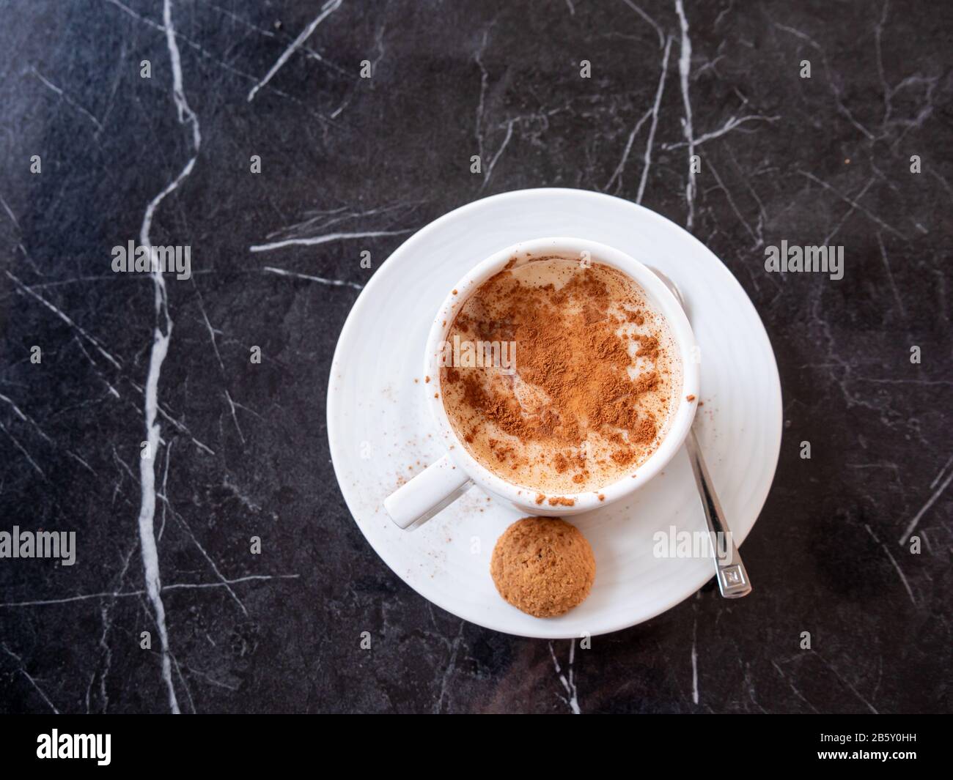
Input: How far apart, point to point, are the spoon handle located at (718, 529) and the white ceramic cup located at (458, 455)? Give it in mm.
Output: 92 millimetres
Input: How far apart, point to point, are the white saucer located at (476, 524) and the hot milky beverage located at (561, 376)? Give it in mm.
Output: 61 millimetres
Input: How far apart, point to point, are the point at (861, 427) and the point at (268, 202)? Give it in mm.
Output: 252 millimetres
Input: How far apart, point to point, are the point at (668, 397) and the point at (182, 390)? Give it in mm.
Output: 197 millimetres
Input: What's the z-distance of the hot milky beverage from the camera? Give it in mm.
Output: 359 millimetres
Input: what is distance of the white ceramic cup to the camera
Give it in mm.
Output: 342 millimetres
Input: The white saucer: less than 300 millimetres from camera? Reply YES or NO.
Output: NO
